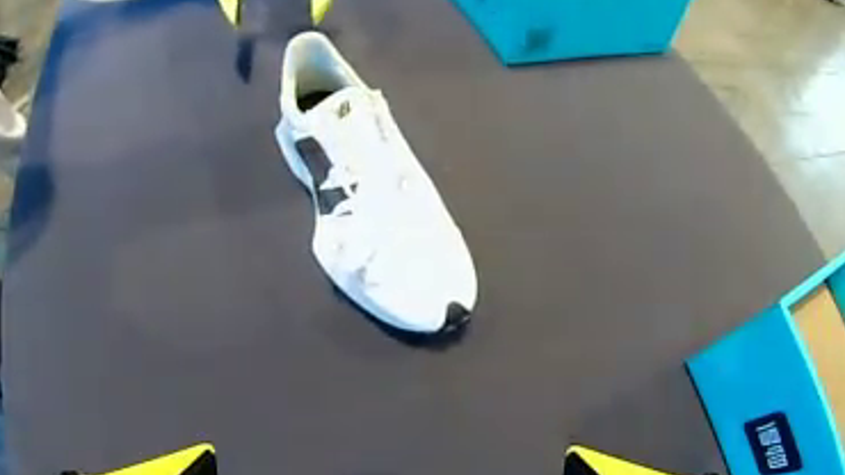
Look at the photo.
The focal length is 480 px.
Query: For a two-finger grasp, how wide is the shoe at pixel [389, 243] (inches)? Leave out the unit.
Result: 3.8
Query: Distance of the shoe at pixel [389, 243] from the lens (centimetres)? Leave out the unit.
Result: 36.0
